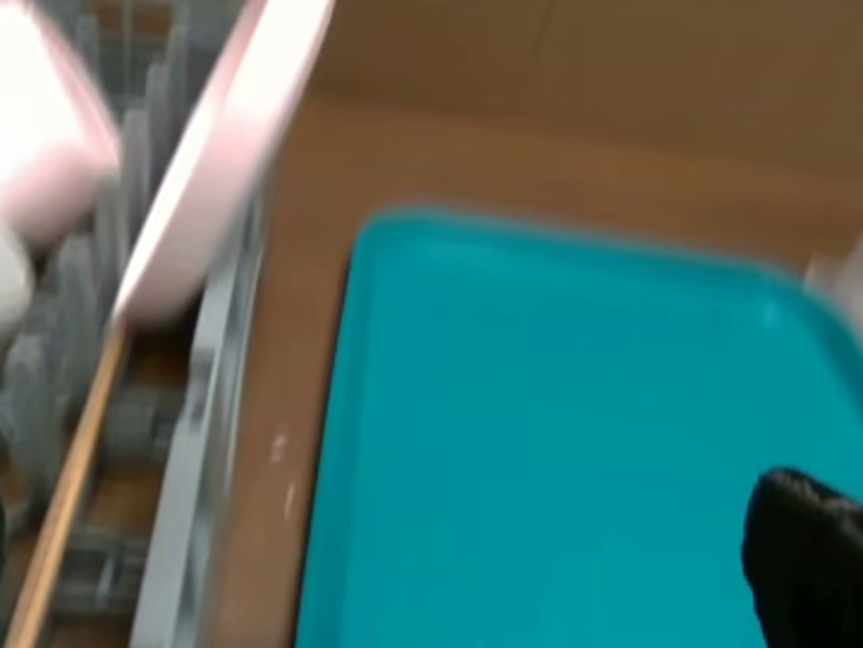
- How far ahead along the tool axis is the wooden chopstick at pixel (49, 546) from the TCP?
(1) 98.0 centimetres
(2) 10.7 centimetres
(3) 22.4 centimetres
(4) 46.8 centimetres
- (2)
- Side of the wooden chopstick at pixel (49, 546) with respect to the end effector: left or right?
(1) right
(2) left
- (2)
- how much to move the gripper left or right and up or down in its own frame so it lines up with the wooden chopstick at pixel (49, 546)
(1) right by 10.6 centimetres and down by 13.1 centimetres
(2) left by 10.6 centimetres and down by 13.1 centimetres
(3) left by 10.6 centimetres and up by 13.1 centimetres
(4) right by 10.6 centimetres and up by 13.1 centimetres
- (2)
